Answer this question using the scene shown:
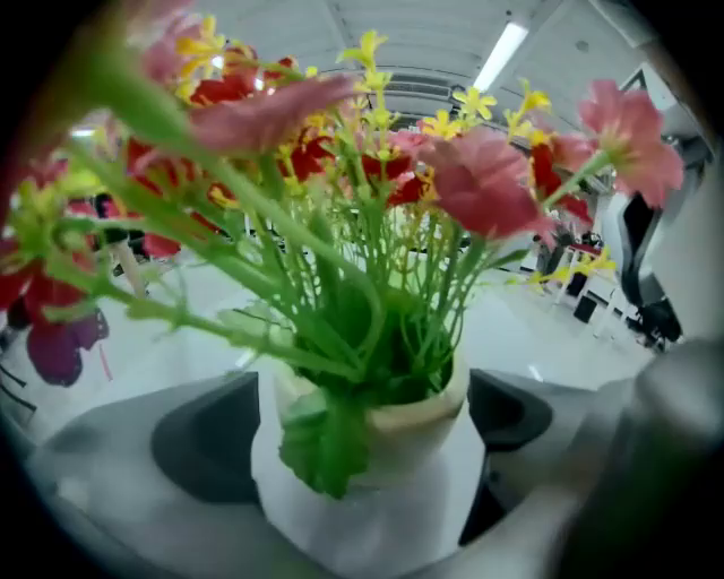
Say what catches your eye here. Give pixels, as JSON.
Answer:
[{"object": "flower pot", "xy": [420, 435]}]

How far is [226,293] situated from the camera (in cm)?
102.9

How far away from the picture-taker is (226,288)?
1082mm
